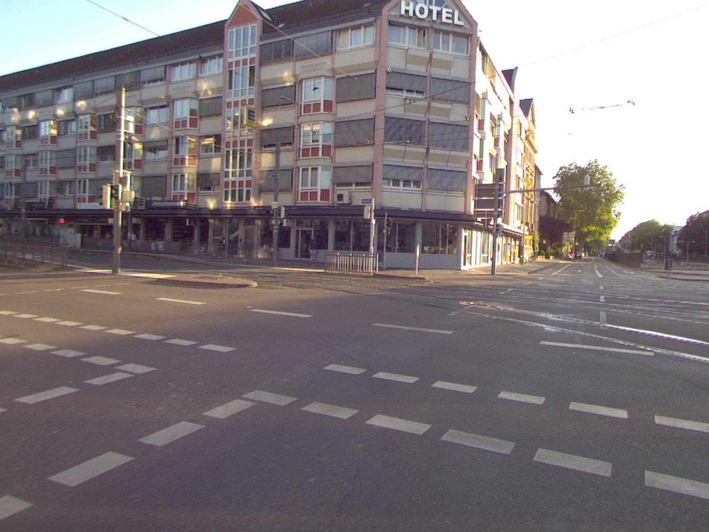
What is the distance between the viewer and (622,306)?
13.3 m

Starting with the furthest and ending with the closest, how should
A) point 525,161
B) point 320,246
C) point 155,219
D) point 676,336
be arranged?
point 525,161 > point 155,219 > point 320,246 > point 676,336

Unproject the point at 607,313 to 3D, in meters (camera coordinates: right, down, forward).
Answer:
(5.59, 1.01, 11.36)

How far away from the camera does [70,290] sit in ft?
43.2

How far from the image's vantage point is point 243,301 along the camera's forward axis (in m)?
11.9

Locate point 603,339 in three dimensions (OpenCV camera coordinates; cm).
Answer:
(398, 112, 823)

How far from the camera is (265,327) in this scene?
341 inches

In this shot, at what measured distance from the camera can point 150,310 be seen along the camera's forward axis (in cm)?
1026

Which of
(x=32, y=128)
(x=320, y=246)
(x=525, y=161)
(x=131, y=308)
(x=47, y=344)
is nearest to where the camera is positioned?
(x=47, y=344)

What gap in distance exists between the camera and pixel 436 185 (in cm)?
3434

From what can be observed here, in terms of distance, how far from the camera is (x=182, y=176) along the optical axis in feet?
140

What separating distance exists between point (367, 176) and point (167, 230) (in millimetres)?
19954

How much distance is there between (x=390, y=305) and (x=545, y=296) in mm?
5804

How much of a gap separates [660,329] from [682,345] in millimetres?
1825

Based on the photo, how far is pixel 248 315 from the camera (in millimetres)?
9836

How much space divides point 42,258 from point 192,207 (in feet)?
62.2

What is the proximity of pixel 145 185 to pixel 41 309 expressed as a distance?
37.7 m

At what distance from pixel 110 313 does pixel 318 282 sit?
26.4 ft

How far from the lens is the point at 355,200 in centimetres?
3467

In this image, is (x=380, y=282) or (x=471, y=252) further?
(x=471, y=252)

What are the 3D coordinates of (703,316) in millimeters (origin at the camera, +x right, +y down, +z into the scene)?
(7732, 1081, 11387)

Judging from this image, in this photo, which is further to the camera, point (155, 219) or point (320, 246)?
point (155, 219)

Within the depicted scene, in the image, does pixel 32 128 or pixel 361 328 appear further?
pixel 32 128
